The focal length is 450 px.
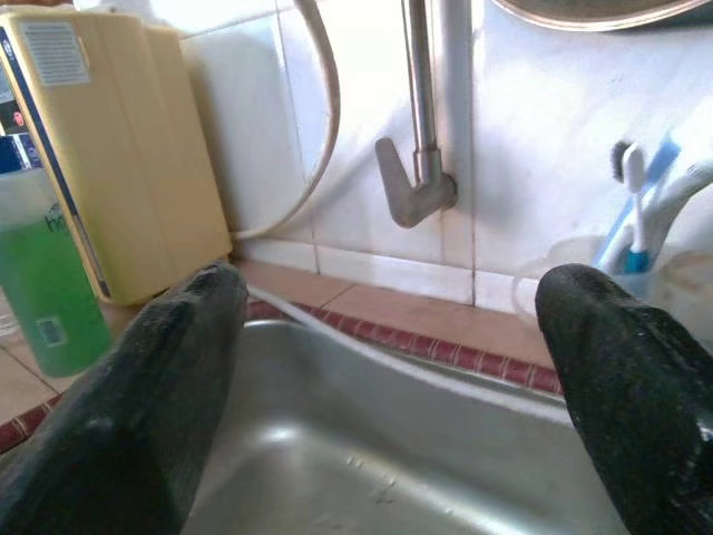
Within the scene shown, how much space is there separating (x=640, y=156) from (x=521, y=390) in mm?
173

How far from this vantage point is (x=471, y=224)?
15.48 inches

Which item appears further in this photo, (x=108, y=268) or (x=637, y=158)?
(x=108, y=268)

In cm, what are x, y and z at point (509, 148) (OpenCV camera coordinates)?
(11.9, -8.5, 35.0)

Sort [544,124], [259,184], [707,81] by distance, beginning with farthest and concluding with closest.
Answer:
[259,184]
[544,124]
[707,81]

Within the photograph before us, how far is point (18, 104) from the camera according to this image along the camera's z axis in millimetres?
405

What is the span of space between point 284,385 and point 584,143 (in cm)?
35.3

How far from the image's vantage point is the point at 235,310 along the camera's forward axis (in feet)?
0.307

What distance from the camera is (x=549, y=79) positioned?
1.038 feet

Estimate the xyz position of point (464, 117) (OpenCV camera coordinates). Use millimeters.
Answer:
(86, -114, 363)

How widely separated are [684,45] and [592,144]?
73mm

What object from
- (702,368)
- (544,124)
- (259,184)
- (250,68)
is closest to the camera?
(702,368)

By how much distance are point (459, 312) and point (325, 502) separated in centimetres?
22.3

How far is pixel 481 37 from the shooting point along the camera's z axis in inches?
13.09

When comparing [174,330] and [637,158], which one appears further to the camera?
[637,158]

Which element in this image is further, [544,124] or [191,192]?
[191,192]

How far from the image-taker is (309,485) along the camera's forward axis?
0.442 meters

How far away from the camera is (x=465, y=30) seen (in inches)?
13.29

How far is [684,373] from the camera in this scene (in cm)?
6.0

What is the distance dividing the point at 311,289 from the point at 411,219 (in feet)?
0.622

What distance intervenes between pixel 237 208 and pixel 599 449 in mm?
541

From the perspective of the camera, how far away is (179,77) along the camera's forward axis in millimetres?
482

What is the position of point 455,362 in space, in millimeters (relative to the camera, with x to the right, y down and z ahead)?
(76, 82, 348)
